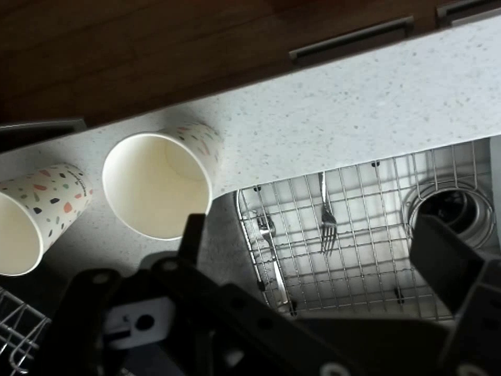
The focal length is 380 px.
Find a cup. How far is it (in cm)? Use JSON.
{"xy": [10, 215], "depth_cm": 38.7}
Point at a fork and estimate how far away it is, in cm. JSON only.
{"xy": [328, 226], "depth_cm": 63.5}
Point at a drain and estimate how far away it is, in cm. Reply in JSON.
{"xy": [449, 200], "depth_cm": 62.6}
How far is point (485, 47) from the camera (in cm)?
31.6
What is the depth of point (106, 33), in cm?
128.7
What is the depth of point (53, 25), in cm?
131.0
